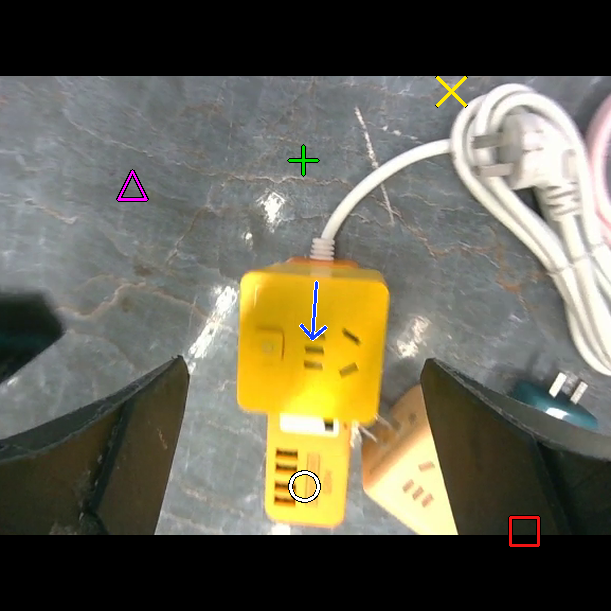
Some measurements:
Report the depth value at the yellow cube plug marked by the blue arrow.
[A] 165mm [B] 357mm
A
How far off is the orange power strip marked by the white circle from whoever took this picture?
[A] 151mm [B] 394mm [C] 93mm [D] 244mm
D
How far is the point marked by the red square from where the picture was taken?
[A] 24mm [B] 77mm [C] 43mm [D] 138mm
B
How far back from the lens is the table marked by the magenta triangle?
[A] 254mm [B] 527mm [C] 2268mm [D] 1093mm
A
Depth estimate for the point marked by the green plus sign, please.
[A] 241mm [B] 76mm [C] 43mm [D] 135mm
A
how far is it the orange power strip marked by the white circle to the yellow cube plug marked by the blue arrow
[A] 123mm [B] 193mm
A
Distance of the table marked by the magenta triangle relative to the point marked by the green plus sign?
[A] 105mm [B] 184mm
A
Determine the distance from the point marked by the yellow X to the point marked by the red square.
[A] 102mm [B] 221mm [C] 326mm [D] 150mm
B
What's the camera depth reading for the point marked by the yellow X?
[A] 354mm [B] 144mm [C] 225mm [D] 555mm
C
